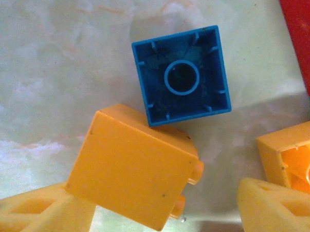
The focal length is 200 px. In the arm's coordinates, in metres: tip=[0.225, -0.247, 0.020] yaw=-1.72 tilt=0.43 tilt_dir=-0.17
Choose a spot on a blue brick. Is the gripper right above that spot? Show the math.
Blue brick: at (181, 76)
Spot straight below the gripper: (166, 174)
Error right in the picture ≈ 0.006 m
Error up in the picture ≈ 0.046 m
Picture right, in the arm's axes = (cos(yaw), sin(yaw)) = (cos(-1.72), sin(-1.72)) = (-0.149, -0.989)
Picture up, in the arm's axes = (-sin(yaw), cos(yaw)) = (0.989, -0.149)
Move = error right × picture right + error up × picture up = 0.006 × (-0.149, -0.989) + 0.046 × (0.989, -0.149) = (0.045, -0.013) m
Target = tip + move = (0.225, -0.247) + (0.045, -0.013) = (0.270, -0.260) m
Length of the move = √(0.045² + (-0.013)²) = 0.047 m
Lined up (within 0.02 m)? 0.047 ≥ 0.02, so no
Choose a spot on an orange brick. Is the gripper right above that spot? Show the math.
Orange brick: at (131, 166)
Spot straight below the gripper: (166, 174)
Error right in the picture ≈ -0.011 m
Error up in the picture ≈ 0.014 m
Picture right, in the arm's axes = (cos(yaw), sin(yaw)) = (cos(-1.72), sin(-1.72)) = (-0.149, -0.989)
Picture up, in the arm's axes = (-sin(yaw), cos(yaw)) = (0.989, -0.149)
Move = error right × picture right + error up × picture up = -0.011 × (-0.149, -0.989) + 0.014 × (0.989, -0.149) = (0.015, 0.009) m
Target = tip + move = (0.225, -0.247) + (0.015, 0.009) = (0.240, -0.238) m
Length of the move = √(0.015² + 0.009²) = 0.017 m
Lined up (within 0.02 m)? 0.017 < 0.02, so yes
